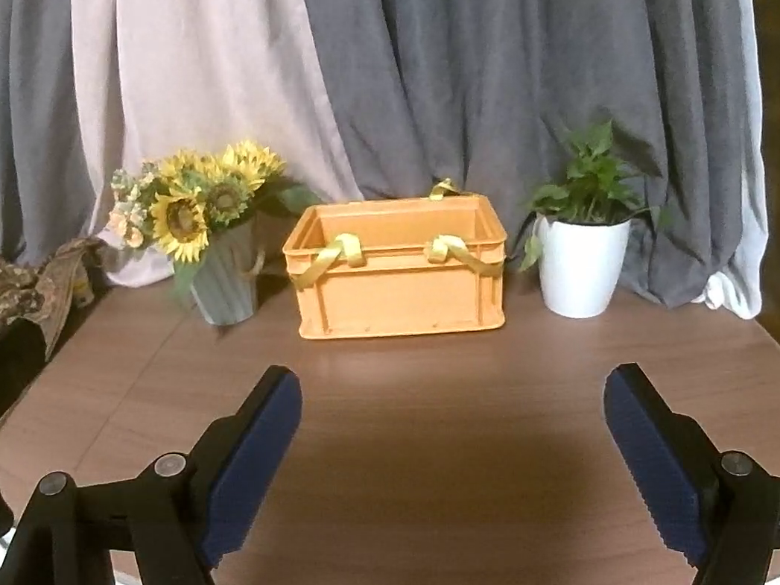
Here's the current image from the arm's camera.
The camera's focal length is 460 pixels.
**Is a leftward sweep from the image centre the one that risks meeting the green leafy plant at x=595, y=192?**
no

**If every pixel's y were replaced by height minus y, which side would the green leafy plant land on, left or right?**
right

